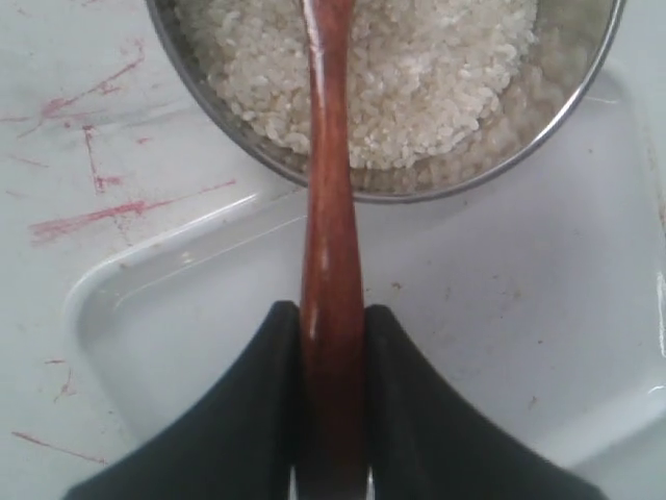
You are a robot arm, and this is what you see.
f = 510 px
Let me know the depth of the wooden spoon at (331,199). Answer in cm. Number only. 10.1
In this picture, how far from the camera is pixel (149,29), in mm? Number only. 185
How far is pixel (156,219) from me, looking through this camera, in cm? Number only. 19.5
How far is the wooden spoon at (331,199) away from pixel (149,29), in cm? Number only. 12.4
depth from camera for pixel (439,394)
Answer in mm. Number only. 82
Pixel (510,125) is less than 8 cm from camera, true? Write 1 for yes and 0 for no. 0
